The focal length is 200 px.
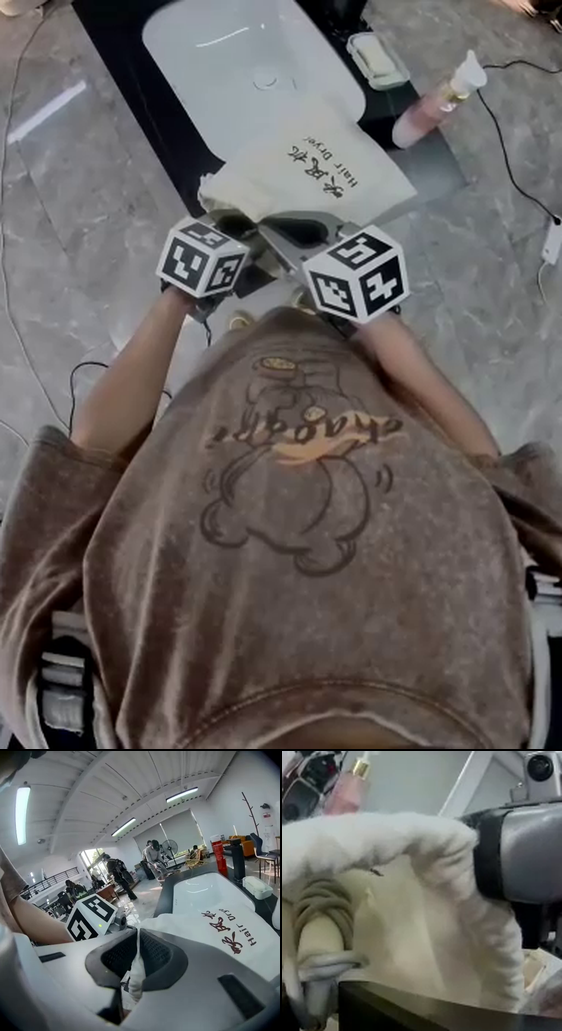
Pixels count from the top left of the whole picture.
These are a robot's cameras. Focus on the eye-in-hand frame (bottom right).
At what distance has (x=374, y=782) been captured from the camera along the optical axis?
8.726 ft

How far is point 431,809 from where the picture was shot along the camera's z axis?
10.106 ft

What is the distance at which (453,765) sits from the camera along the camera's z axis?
2958 mm

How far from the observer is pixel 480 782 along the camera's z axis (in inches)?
118.96

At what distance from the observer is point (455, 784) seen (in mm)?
3064

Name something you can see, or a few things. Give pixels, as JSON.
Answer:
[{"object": "grey drawstring", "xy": [320, 898]}]

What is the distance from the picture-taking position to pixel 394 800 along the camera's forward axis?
9.335ft

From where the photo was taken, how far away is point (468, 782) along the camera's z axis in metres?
3.02
